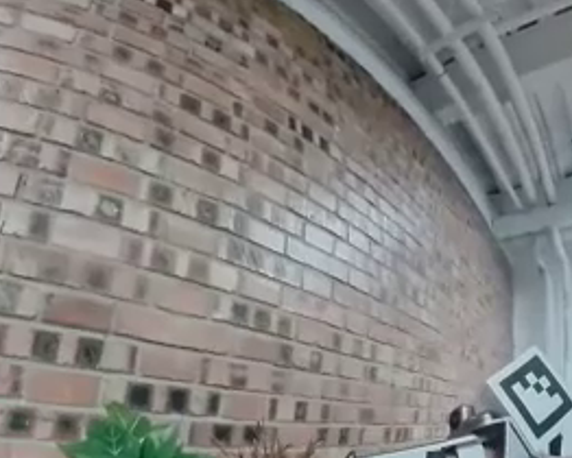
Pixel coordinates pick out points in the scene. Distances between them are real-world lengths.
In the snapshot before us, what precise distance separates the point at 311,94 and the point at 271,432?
95.0cm

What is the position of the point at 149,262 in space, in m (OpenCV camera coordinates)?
(-0.222, 0.049, 0.526)

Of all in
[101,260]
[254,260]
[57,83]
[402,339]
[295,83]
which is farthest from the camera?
[402,339]

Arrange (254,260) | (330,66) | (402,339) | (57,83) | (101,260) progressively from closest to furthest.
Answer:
(101,260) < (57,83) < (254,260) < (402,339) < (330,66)

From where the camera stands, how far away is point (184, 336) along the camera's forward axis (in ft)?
1.754

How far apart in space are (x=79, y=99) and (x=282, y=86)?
59.8 centimetres

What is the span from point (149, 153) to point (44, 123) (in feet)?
0.638

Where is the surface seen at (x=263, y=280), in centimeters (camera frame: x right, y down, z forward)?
(-4.5, 10.5, 71.0)

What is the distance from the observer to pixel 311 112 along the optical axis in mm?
1054

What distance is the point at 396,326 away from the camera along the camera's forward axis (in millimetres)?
1114

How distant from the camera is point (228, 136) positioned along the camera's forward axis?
0.762m

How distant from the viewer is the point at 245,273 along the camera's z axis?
68.0 cm

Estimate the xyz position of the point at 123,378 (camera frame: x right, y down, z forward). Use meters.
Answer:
(-0.240, 0.226, 0.429)

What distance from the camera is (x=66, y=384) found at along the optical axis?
0.360m

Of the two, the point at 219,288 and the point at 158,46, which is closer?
the point at 219,288

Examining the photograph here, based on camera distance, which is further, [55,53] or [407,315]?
[407,315]

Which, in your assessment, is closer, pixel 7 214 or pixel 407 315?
pixel 7 214

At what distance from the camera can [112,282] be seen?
466 millimetres

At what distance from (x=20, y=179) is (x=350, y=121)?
1055 mm

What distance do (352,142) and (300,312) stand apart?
0.650m

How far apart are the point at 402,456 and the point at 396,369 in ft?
3.097

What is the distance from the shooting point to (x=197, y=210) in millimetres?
635

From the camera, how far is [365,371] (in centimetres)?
93.2
